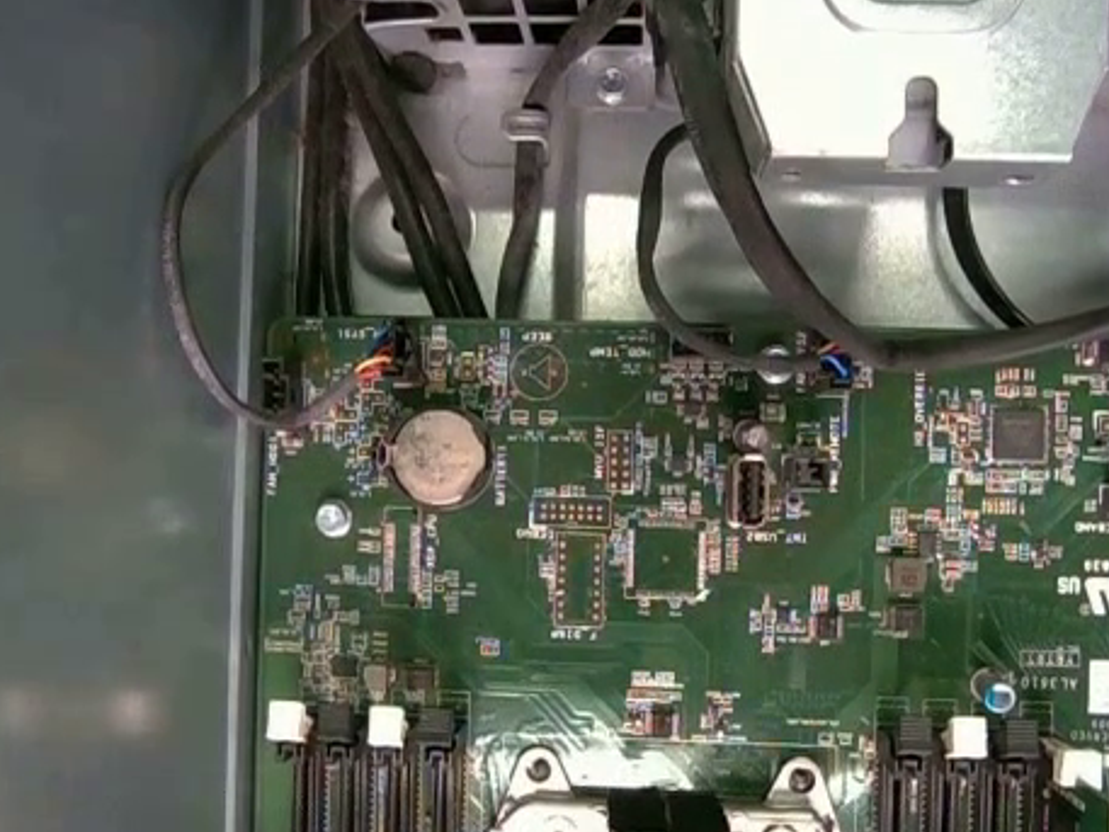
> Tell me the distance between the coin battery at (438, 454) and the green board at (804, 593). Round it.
The distance is about 8 centimetres.
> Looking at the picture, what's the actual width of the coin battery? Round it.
Close to 2 centimetres.
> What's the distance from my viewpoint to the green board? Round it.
Roughly 20 centimetres.
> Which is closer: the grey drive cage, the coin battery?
The grey drive cage.
